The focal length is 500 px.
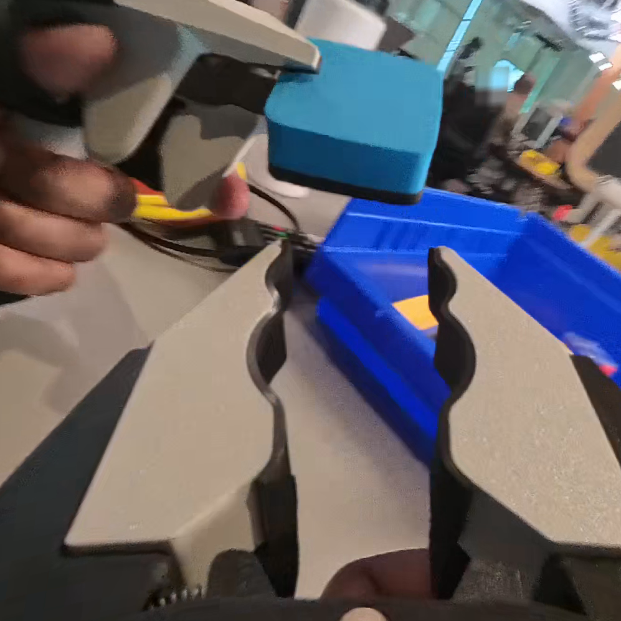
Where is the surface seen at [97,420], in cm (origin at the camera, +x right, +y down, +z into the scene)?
(-3.2, 1.7, 8.4)

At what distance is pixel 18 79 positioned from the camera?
0.17 meters

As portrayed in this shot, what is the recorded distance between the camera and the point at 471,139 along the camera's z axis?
3.91 m

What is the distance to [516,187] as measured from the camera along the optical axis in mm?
4597

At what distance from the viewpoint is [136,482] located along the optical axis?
0.242ft

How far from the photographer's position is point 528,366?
8.8 centimetres

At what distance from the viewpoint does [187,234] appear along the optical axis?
0.37m

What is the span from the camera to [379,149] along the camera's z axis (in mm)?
139

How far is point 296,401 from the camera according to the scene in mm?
276

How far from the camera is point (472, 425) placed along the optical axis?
7.8 cm

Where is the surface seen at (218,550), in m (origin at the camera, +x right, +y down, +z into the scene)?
(-0.011, 0.032, 0.069)

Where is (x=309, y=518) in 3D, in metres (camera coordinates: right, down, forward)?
(0.002, 0.089, 0.220)
